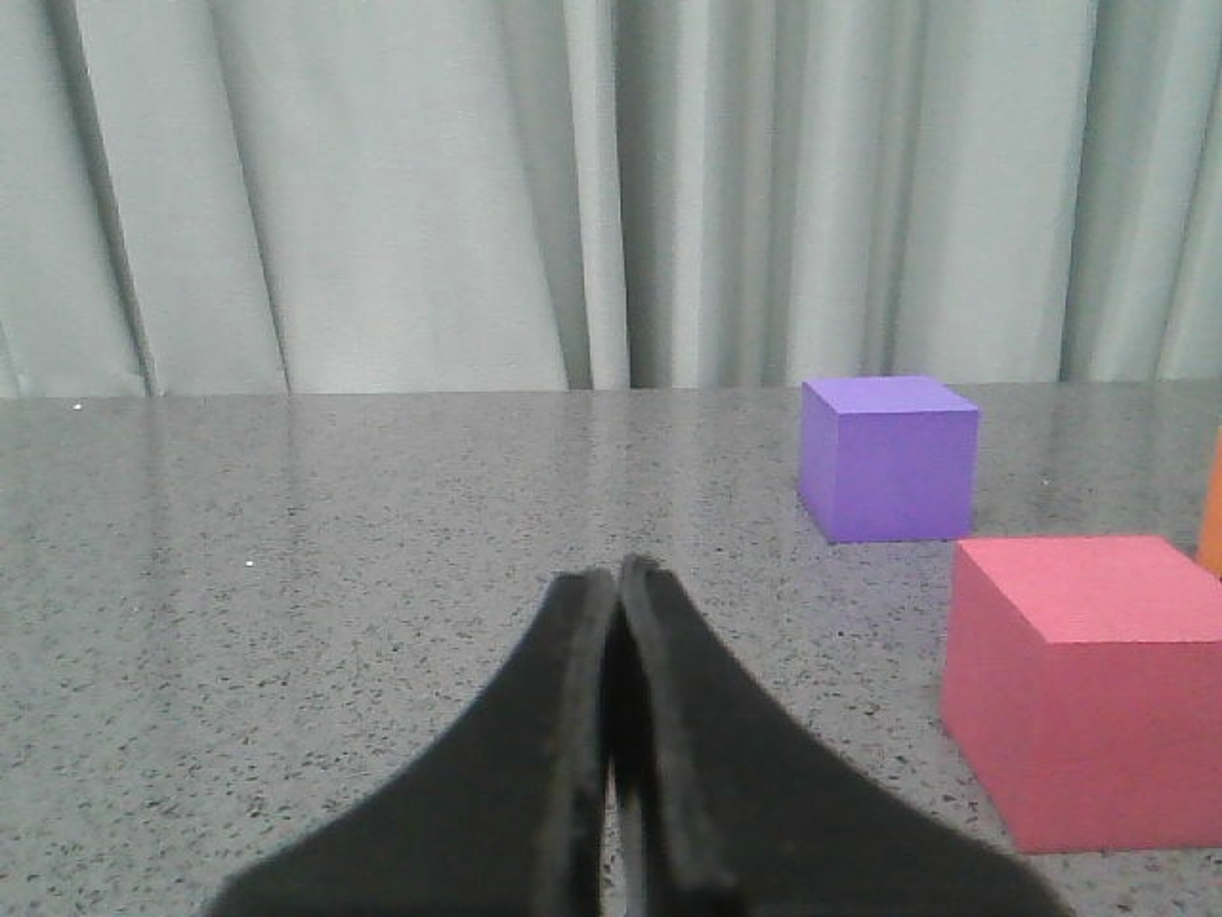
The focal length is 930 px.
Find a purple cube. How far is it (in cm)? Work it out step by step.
Pixel: (888, 440)
Endpoints: (800, 459), (974, 459)
Apparent span = 974 - 800 = 174 px
Actual span ≈ 8.0 cm
Depth = focal length · actual span / apparent span = 930 · 8.0 / 174 = 42.8 cm
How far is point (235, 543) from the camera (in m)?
0.42
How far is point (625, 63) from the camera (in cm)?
62.8
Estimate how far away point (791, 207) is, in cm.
66.3
